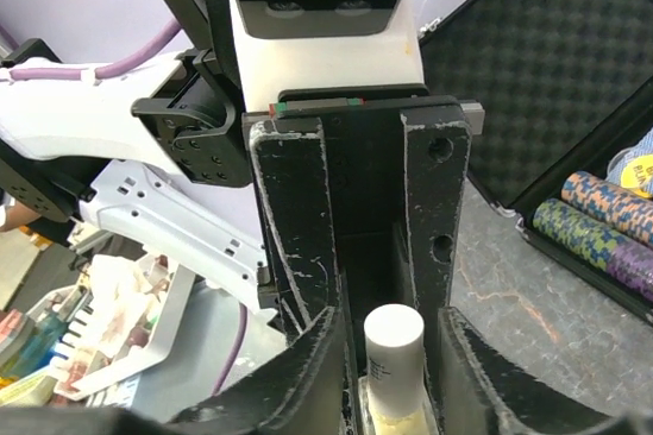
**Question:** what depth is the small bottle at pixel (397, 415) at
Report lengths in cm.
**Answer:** 14.4

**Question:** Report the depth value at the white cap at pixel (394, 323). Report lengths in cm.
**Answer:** 13.4

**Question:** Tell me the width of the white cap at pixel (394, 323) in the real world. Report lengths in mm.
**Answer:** 15

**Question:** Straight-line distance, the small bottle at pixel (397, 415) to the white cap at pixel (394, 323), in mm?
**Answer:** 28

